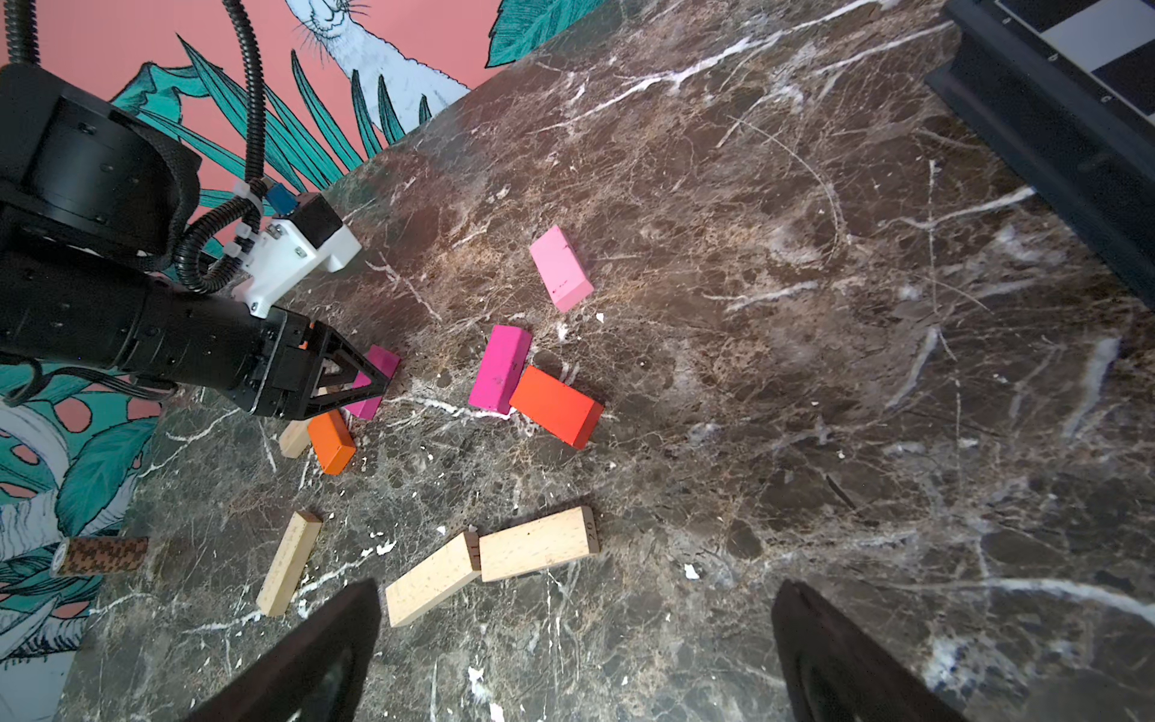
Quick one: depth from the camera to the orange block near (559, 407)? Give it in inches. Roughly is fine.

10 inches.

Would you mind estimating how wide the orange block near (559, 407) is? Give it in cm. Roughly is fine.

3 centimeters.

